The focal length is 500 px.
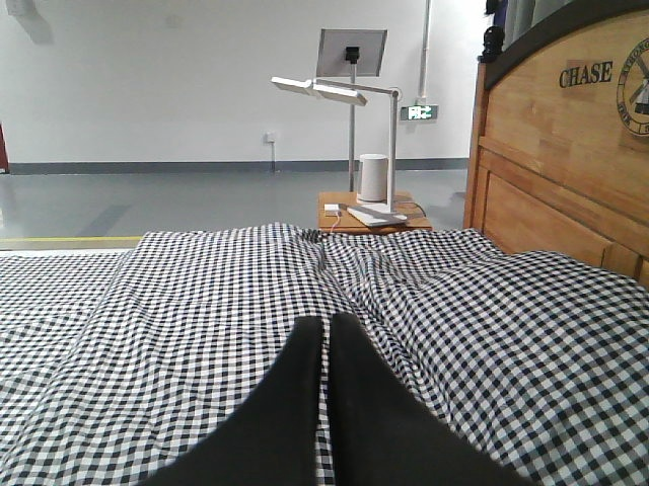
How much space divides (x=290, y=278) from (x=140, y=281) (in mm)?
349

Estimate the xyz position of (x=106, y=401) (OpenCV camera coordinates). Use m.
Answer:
(-0.320, 0.254, 0.739)

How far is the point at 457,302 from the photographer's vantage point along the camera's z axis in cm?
87.9

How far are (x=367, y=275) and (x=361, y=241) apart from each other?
1.056 feet

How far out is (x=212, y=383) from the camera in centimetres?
75.4

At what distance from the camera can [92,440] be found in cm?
64.4

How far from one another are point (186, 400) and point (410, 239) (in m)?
0.918

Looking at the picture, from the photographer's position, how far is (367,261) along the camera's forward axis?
125.8cm

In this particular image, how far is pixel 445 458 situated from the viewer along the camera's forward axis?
6.3cm

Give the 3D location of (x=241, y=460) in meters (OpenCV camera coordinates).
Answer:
(-0.010, 0.028, 0.061)

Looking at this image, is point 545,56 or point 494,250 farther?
point 494,250

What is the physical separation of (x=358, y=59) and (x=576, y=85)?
1623 millimetres

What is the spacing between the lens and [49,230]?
3365mm

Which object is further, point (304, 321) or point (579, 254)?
point (579, 254)

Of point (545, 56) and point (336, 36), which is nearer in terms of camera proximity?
point (545, 56)

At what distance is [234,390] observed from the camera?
28.91 inches

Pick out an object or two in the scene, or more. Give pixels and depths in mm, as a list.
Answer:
- white lamp (339,94): 1508 mm

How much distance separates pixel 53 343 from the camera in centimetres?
103.3
